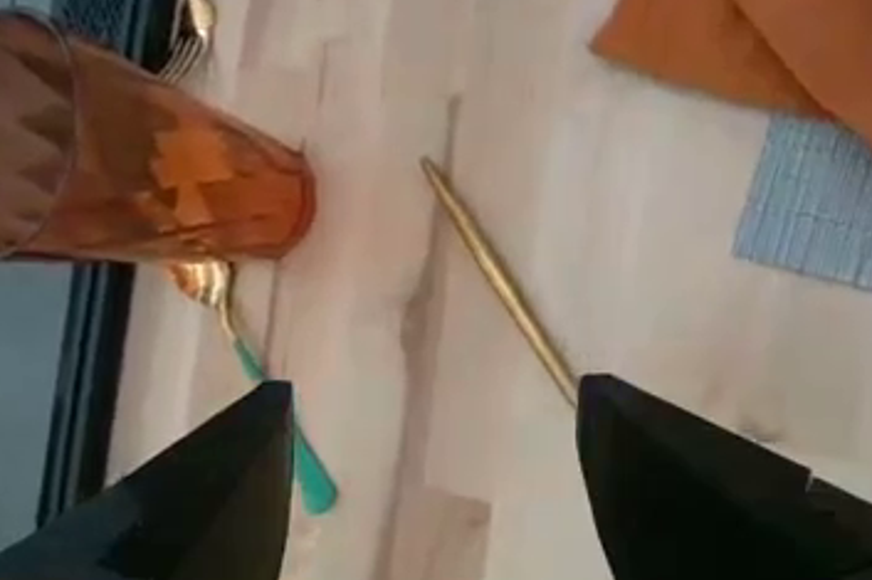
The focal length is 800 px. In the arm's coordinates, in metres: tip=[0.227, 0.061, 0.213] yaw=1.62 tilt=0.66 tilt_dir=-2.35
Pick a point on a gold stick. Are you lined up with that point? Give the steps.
Gold stick: at (502, 282)
Spot straight below the gripper: (672, 390)
Error right in the picture ≈ -0.065 m
Error up in the picture ≈ 0.045 m
Picture right, in the arm's axes = (cos(yaw), sin(yaw)) = (cos(1.62), sin(1.62)) = (-0.049, 0.999)
Picture up, in the arm's axes = (-sin(yaw), cos(yaw)) = (-0.999, -0.049)
Move = error right · picture right + error up · picture up = -0.065 · (-0.049, 0.999) + 0.045 · (-0.999, -0.049) = (-0.042, -0.067) m
Goal = tip + move = (0.227, 0.061) + (-0.042, -0.067) = (0.185, -0.006) m
Length of the move = √((-0.042)² + (-0.067)²) = 0.079 m
Lined up (within 0.02 m)? 0.079 ≥ 0.02, so no
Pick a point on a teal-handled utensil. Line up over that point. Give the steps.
Teal-handled utensil: at (314, 480)
Spot straight below the gripper: (672, 390)
Error right in the picture ≈ -0.164 m
Error up in the picture ≈ -0.044 m
Picture right, in the arm's axes = (cos(yaw), sin(yaw)) = (cos(1.62), sin(1.62)) = (-0.049, 0.999)
Picture up, in the arm's axes = (-sin(yaw), cos(yaw)) = (-0.999, -0.049)
Move = error right · picture right + error up · picture up = -0.164 · (-0.049, 0.999) + (-0.044) · (-0.999, -0.049) = (0.052, -0.162) m
Goal = tip + move = (0.227, 0.061) + (0.052, -0.162) = (0.279, -0.101) m
Length of the move = √(0.052² + (-0.162)²) = 0.170 m
Lined up to begin with (within 0.02 m)? 0.170 ≥ 0.02, so no
